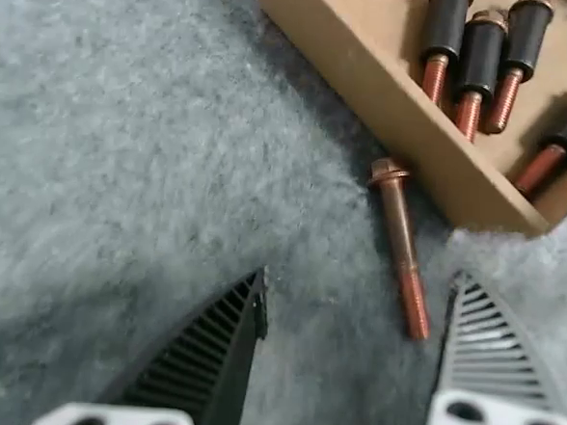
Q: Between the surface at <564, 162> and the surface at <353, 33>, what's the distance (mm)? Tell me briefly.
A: It's about 110 mm.
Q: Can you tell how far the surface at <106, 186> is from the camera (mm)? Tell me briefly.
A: That's 172 mm.
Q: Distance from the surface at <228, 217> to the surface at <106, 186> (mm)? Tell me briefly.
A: It comes to 49 mm.
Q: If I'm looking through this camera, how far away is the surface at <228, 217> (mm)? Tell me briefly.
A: Depth: 174 mm.
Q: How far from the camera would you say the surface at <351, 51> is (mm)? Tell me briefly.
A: Approximately 164 mm.
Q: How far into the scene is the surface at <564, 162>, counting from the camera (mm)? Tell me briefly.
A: Depth: 187 mm.
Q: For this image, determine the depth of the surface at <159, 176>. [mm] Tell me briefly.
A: About 175 mm from the camera.
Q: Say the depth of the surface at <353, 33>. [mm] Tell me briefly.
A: 157 mm.
